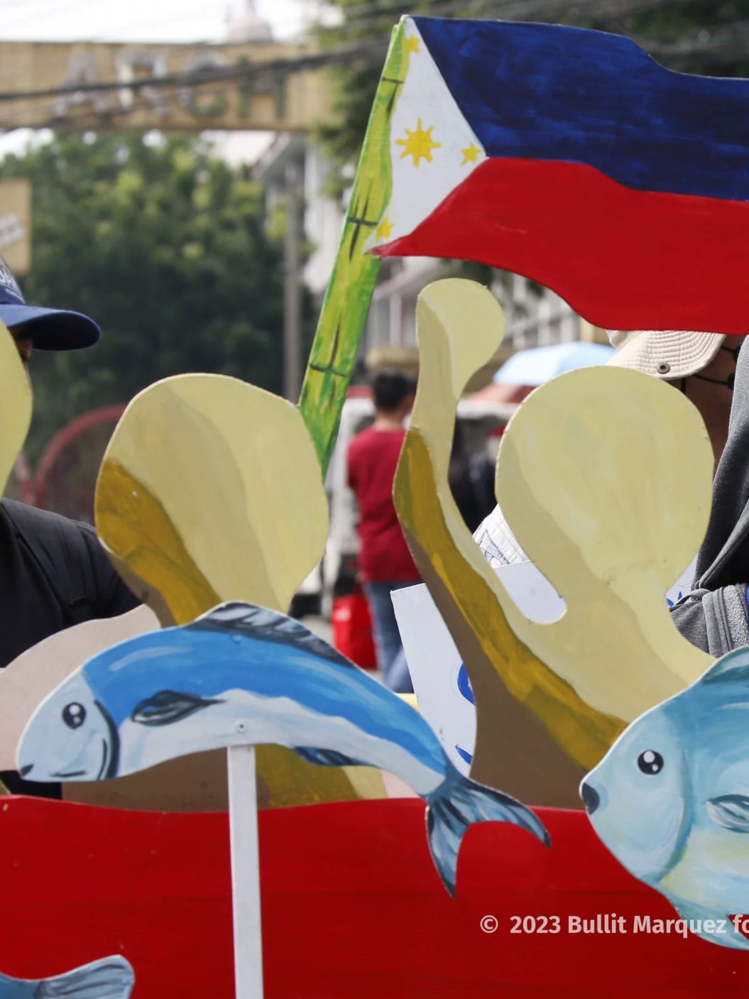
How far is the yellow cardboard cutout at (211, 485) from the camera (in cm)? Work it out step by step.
Edges: (185, 374), (185, 623)
Physical size ≈ 30.6 cm
Size in the image = 623 − 374 = 249 px
Focal length ≈ 4400 px
Distance from the camera = focal length × physical size ÷ size in the image = 4400 × 30.6 ÷ 249 = 540.7 cm
